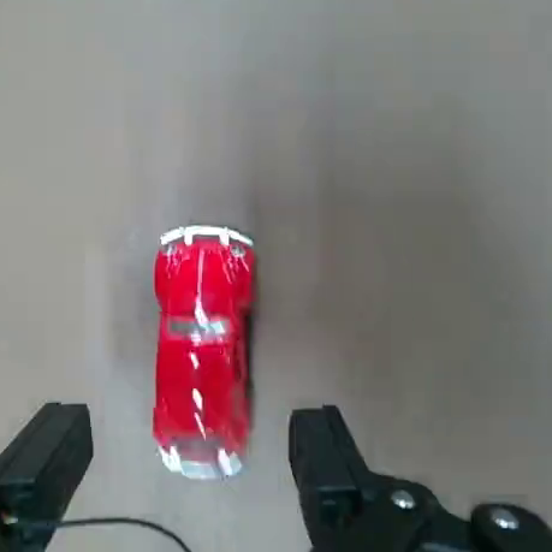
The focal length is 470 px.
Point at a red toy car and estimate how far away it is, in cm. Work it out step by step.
Pixel: (205, 262)
Edges: (201, 478), (205, 226)
Apparent size = √((205 − 201)² + (478 − 226)²) = 252 px
True size ≈ 11.9 cm
Distance from the camera = focal length × true size ÷ apparent size = 470 × 11.9 ÷ 252 = 22.2 cm
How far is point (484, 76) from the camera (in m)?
0.21
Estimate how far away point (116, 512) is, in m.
0.24
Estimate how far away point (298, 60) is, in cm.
21.8
